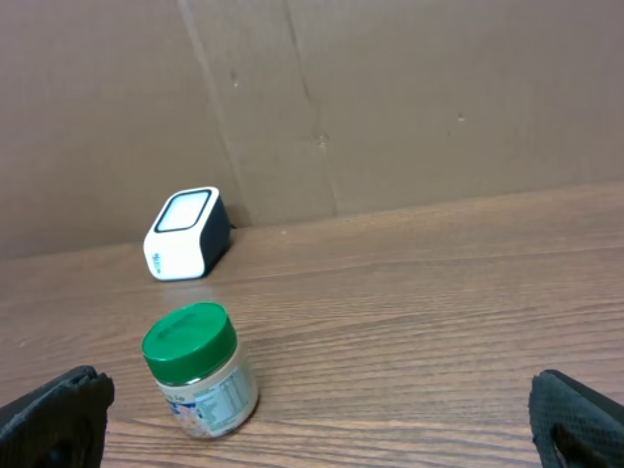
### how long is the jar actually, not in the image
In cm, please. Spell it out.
Ten centimetres

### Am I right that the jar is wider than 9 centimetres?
No

